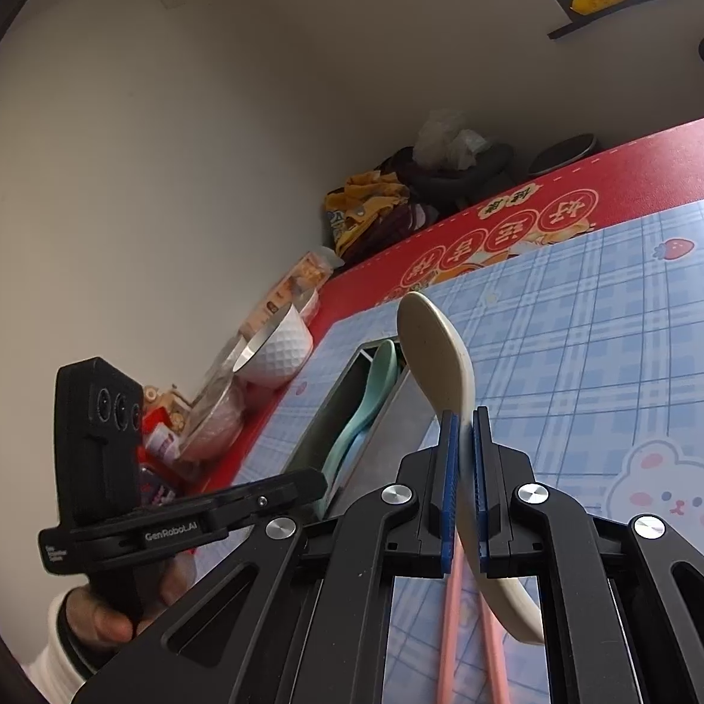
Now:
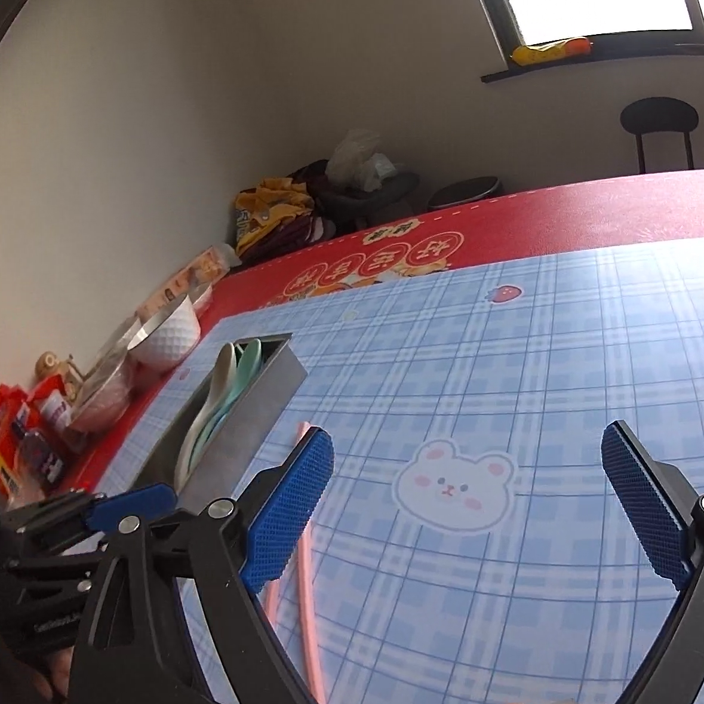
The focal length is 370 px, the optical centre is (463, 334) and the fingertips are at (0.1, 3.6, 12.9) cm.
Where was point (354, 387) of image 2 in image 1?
[522, 384]
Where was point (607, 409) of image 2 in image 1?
out of view
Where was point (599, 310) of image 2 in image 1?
out of view
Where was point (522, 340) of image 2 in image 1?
out of view
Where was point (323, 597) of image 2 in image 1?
[520, 661]
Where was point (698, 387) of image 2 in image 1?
out of view
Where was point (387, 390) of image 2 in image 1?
[567, 383]
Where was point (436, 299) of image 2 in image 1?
[593, 265]
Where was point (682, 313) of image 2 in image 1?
out of view
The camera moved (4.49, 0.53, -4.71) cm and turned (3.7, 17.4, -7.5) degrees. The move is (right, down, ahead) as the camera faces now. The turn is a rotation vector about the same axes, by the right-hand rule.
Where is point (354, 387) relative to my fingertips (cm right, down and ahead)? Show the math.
Match in image 1: (522, 384)
Lens distortion: too large to triangulate
Estimated depth ≈ 27.0 cm
Right of the camera ≈ -8.2 cm
Down from the camera ≈ 4.0 cm
Offset = (right, down, depth) − fingertips = (-8.2, 4.0, 27.0) − (0.1, 3.6, 12.9) = (-8.3, 0.4, 14.1) cm
Between the fingers? no
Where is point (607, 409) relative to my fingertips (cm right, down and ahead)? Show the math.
Match in image 1: out of view, so can't triangulate
Estimated depth ≈ 18.4 cm
Right of the camera ≈ 7.7 cm
Down from the camera ≈ 4.0 cm
Offset = (right, down, depth) − fingertips = (7.7, 4.0, 18.4) − (0.1, 3.6, 12.9) = (7.6, 0.4, 5.5) cm
Between the fingers? no
